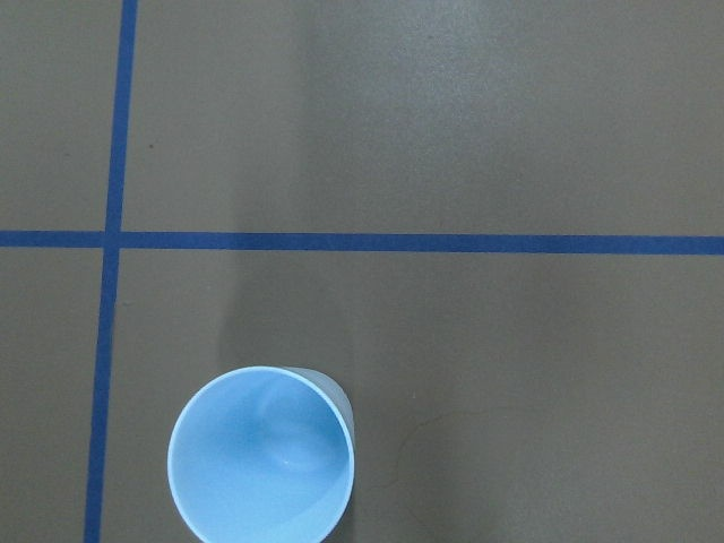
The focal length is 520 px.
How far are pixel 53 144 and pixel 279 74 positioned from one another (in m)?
0.146

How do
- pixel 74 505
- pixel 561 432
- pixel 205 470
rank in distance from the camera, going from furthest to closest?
pixel 74 505 → pixel 561 432 → pixel 205 470

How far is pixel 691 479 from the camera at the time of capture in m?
0.271

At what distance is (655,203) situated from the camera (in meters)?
0.283

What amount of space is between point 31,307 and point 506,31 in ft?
1.062

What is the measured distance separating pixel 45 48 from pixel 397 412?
1.018 feet

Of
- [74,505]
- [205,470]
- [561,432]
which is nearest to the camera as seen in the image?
[205,470]

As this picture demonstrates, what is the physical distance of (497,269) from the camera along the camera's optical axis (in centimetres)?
28.9

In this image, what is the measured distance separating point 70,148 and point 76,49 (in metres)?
0.063

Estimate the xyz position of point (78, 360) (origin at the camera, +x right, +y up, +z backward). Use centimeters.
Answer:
(-16.7, -5.4, -30.7)

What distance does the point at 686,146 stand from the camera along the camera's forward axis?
284mm

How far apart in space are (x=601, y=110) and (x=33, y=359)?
359 millimetres

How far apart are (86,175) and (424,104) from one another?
0.207 meters

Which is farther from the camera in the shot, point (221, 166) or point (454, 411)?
point (221, 166)

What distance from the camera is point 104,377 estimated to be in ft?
1.001

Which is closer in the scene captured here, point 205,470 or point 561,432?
point 205,470

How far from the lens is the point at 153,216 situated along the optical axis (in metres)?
0.310

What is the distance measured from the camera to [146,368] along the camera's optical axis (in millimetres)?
303

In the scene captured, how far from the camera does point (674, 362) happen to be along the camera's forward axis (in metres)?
0.276

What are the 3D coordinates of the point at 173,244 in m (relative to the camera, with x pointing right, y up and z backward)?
(-0.111, 0.015, -0.308)

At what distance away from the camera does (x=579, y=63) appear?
29.3 centimetres

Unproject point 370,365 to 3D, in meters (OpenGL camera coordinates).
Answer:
(0.005, -0.054, -0.291)

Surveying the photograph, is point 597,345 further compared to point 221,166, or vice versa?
point 221,166
